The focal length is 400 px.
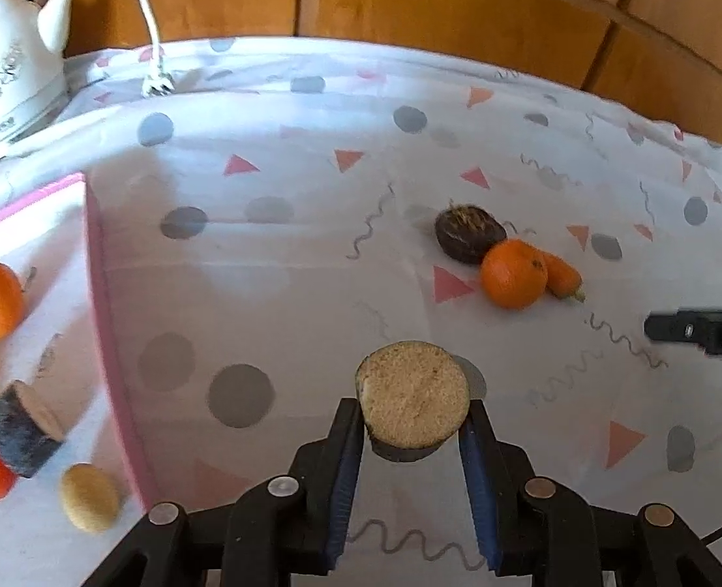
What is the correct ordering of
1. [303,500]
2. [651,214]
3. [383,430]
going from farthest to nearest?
[651,214]
[383,430]
[303,500]

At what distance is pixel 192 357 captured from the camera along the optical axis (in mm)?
177

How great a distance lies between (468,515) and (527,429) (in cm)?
5.4

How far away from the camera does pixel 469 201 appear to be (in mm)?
284

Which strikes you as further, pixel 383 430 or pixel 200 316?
pixel 200 316

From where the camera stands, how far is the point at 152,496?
12.3 centimetres

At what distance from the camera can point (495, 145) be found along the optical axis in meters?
0.339

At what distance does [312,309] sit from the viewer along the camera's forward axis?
0.204 metres

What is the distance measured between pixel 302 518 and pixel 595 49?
582 millimetres

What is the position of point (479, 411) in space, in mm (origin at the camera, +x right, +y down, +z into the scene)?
(32, 33, 104)

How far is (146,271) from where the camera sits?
0.666 feet

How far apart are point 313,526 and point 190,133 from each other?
0.305 m

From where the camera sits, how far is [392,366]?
0.113 metres

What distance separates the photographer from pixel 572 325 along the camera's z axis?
22.1cm

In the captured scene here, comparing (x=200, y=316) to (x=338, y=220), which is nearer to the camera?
(x=200, y=316)

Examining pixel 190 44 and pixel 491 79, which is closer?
pixel 190 44

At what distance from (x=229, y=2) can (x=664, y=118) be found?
2.090 feet

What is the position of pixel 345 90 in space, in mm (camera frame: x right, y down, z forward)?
(-18, -178, 322)

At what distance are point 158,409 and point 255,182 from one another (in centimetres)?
16.2

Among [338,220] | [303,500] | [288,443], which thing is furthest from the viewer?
[338,220]

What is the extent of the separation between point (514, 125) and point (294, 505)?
1.245ft

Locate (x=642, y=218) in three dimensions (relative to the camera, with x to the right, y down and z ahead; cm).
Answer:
(26.5, -7.4, 30.9)

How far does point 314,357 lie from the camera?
186mm
